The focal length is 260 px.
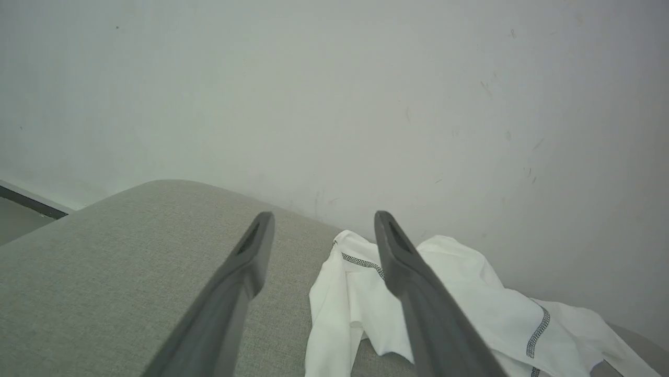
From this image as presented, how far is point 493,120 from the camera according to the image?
0.49 m

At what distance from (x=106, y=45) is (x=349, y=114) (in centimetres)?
54.4

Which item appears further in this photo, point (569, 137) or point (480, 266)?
point (569, 137)

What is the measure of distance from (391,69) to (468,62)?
0.14 meters

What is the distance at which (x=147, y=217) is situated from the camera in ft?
1.12

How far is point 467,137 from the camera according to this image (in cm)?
50.5

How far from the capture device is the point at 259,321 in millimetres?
238

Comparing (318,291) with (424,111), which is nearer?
(318,291)

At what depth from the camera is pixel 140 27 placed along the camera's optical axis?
0.51 m

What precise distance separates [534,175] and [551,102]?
0.14 meters

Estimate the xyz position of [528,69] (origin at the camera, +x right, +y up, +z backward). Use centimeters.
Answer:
(35.4, 20.6, -45.0)

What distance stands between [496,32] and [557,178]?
1.030 feet

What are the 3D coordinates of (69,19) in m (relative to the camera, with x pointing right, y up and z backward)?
(-0.566, 0.356, -0.512)

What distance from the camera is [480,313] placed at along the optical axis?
0.32m

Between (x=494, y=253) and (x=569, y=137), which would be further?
(x=494, y=253)

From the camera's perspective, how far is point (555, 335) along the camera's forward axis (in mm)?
286

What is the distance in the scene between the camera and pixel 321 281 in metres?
0.29
